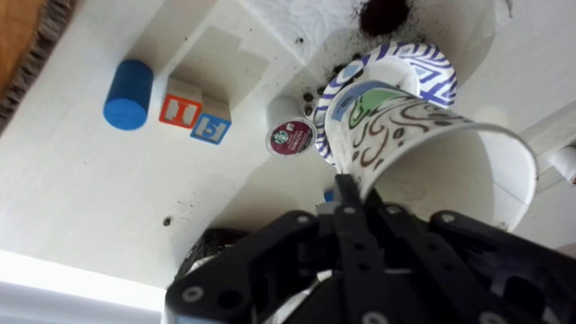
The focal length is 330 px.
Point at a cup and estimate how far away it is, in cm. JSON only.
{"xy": [438, 161], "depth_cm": 20.4}
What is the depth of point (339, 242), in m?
0.101
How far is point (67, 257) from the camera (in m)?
0.419
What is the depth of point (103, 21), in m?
0.246
